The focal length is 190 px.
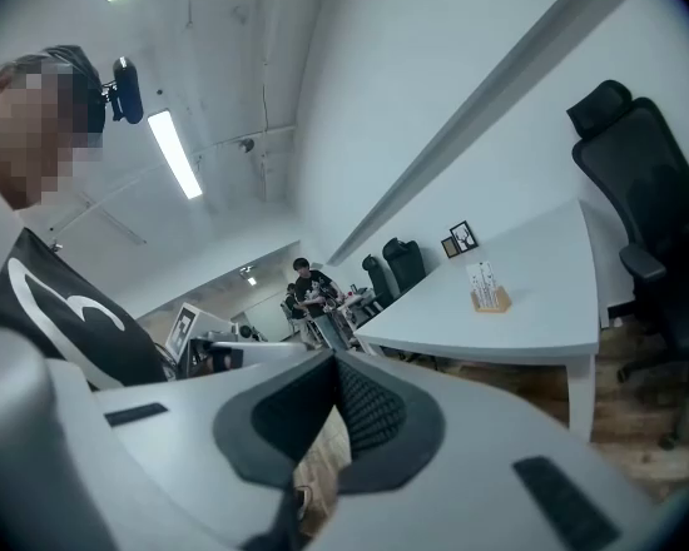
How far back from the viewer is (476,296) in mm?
450

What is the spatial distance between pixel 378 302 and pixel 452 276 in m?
1.034

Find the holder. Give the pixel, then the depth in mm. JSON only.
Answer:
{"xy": [487, 293], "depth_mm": 409}

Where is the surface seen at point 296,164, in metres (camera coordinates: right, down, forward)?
(-0.668, -1.512, 2.308)

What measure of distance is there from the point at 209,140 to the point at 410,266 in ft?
7.880

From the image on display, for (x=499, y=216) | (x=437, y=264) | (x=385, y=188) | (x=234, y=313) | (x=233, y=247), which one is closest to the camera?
(x=499, y=216)

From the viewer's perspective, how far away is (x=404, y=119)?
36.80 inches

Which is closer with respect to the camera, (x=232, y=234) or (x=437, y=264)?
(x=437, y=264)

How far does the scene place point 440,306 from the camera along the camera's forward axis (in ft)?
2.219

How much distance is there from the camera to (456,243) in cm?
126.7

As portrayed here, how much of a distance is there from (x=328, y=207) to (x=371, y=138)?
1081 millimetres

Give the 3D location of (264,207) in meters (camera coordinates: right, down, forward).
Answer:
(-1.391, -1.174, 3.031)

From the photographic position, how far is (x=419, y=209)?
1.397 m

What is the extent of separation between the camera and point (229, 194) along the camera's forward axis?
8.297 ft

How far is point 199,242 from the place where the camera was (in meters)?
2.558

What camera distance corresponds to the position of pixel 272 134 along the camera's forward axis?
180.7 cm

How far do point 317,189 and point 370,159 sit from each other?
103.1cm

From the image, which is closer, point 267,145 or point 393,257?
point 393,257
